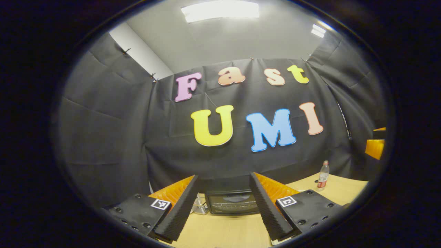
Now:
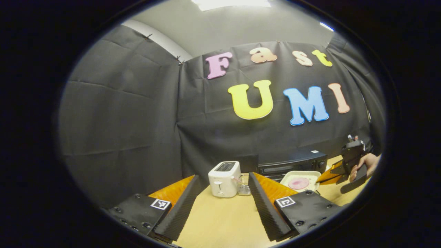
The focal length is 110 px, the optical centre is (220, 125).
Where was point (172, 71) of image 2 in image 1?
[145, 90]
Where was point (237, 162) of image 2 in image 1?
hidden
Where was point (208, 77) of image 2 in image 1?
[176, 100]
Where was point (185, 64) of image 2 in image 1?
[158, 83]
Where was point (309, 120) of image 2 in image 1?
[273, 145]
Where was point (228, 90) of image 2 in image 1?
[191, 115]
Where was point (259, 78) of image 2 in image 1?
[223, 102]
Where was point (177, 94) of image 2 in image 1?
[147, 115]
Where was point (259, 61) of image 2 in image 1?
[225, 84]
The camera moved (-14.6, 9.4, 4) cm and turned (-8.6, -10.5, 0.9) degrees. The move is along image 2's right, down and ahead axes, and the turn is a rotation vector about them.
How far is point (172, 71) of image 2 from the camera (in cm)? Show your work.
In image 1: (145, 90)
Lens distortion: too large to triangulate
Depth by eye ≈ 101.9 cm
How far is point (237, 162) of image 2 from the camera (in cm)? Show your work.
In image 1: hidden, so can't triangulate
Depth by eye ≈ 59.3 cm
